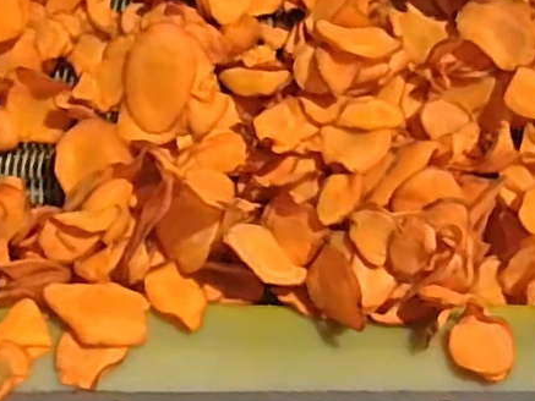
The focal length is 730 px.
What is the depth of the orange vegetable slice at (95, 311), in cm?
38.5
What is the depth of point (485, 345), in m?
0.378
